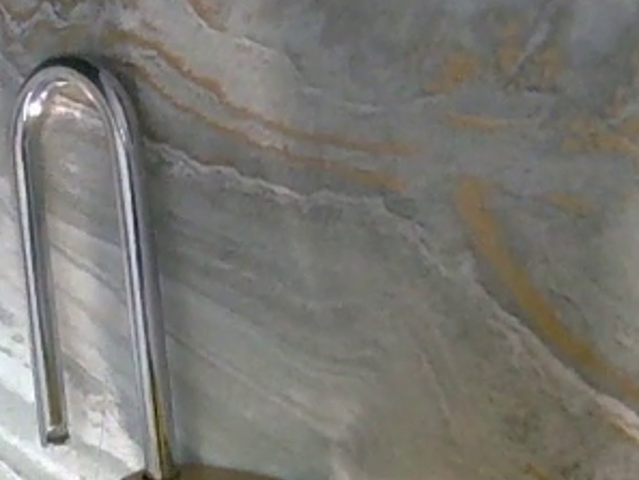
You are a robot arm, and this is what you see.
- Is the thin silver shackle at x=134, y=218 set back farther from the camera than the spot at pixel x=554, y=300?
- Yes.
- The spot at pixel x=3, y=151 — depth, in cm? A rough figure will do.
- 12 cm.
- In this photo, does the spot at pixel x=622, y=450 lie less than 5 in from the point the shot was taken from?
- Yes.
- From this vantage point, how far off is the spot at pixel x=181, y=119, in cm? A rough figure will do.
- 10 cm.
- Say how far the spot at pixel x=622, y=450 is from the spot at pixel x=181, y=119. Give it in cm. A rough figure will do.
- 6 cm.
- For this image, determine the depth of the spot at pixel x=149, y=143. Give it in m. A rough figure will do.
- 0.10 m.
